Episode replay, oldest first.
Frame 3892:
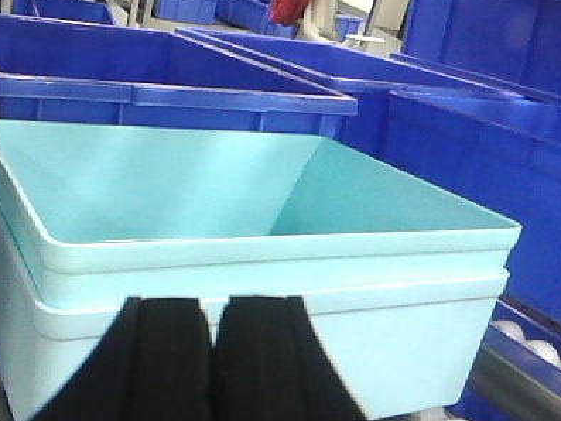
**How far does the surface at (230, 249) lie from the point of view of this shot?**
14.5 inches

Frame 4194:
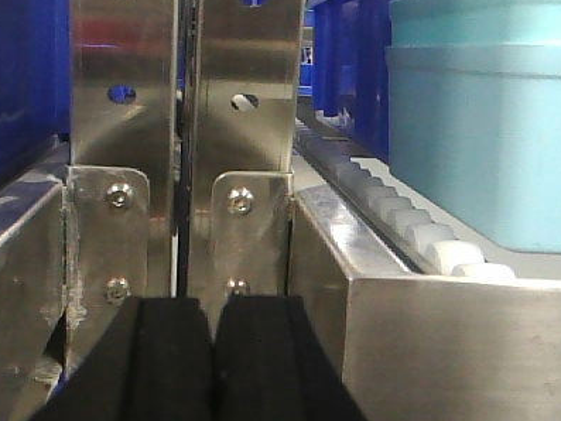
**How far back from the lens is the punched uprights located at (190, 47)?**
12.2 inches

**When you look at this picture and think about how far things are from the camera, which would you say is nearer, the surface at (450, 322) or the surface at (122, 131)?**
The surface at (450, 322)

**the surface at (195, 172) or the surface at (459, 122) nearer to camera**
The surface at (195, 172)

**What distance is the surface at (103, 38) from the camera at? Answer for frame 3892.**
35.6 inches

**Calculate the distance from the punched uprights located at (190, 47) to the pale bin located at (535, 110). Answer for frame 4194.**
6.2 inches

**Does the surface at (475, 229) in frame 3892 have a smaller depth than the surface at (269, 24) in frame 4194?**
Nope

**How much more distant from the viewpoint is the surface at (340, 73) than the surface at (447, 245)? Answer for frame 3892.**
26.1 inches

